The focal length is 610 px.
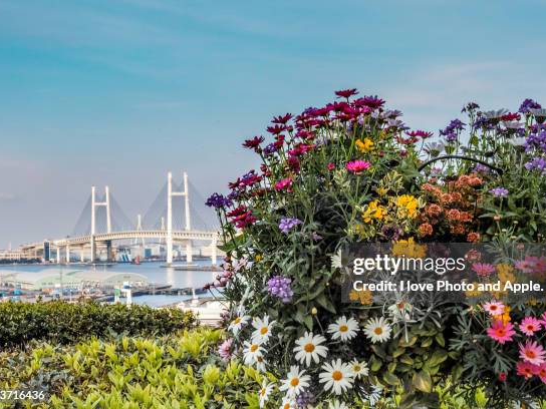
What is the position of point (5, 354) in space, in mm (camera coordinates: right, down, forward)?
(-2290, 1285, 5269)

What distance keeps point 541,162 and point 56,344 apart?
207 inches

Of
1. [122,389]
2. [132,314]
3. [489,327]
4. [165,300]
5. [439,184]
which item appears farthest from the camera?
[165,300]

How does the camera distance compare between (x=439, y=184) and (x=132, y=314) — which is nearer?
(x=439, y=184)

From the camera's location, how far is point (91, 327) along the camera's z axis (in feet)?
21.6

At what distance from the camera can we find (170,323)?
6768 mm

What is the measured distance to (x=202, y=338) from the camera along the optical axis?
469 centimetres

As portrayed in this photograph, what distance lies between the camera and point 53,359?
4650 mm

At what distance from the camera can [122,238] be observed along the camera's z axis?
1350 inches

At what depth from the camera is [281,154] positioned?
2.34 meters

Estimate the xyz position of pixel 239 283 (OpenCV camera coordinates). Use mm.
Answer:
(-132, 310, 2398)

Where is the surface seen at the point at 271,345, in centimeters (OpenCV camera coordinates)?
(-1, 51, 222)

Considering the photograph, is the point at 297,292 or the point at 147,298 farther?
the point at 147,298

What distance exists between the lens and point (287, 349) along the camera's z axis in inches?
84.0

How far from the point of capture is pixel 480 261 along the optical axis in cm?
205

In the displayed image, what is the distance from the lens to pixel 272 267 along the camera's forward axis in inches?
84.2

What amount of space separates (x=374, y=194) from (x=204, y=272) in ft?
128

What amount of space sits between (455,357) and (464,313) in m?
0.18

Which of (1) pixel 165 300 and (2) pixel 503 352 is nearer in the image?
(2) pixel 503 352

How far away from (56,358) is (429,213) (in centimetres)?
359

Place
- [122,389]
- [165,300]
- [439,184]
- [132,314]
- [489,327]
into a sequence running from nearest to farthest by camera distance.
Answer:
[489,327] → [439,184] → [122,389] → [132,314] → [165,300]

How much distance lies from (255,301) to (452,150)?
3.69 ft

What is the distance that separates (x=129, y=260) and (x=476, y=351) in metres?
60.0
